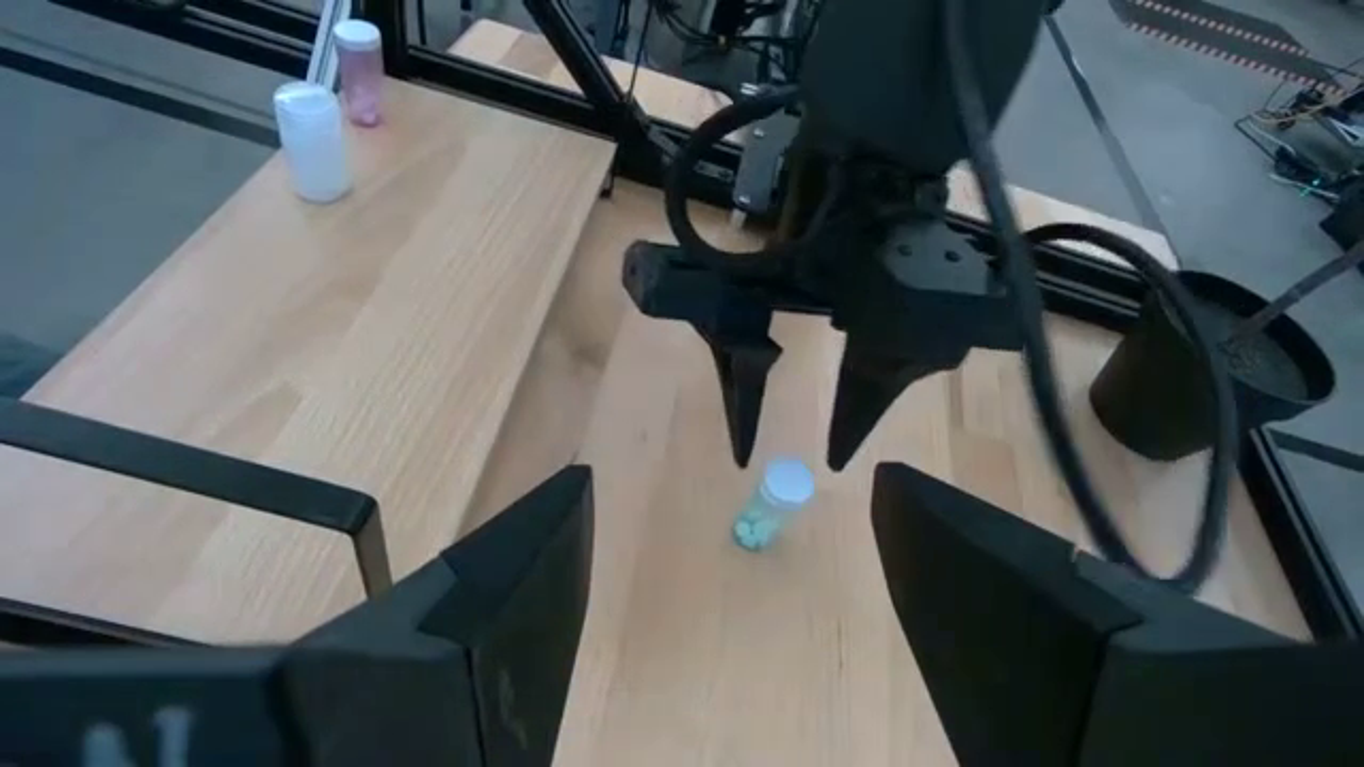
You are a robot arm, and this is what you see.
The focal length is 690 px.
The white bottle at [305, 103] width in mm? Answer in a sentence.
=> A gripper closing on the white bottle at [305, 103] needs an opening of about 35 mm.
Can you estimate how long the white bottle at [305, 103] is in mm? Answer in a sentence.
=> The length of the white bottle at [305, 103] is about 68 mm.
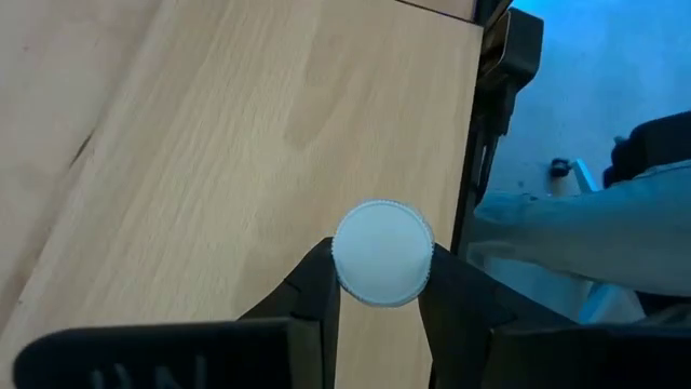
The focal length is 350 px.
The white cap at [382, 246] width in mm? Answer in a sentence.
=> A gripper closing on the white cap at [382, 246] needs an opening of about 26 mm.
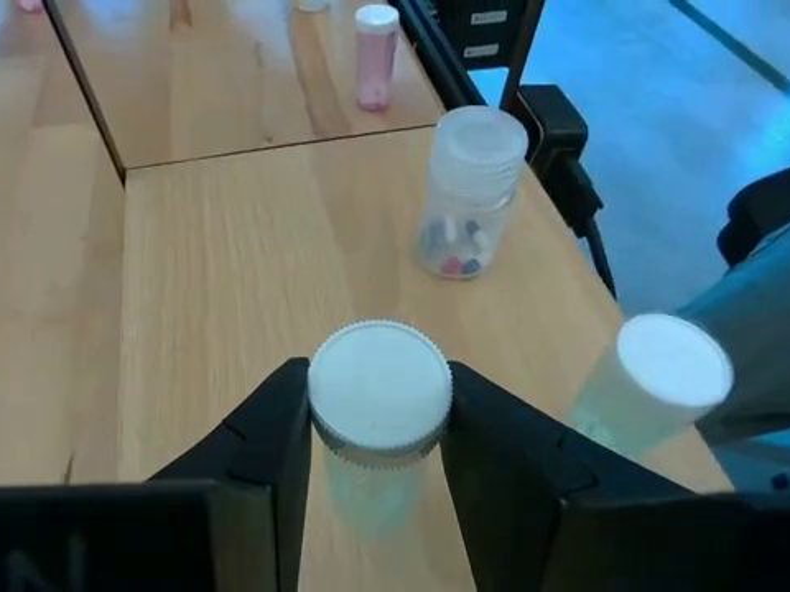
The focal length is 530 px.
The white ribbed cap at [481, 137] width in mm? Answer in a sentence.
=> A gripper closing on the white ribbed cap at [481, 137] needs an opening of about 31 mm.
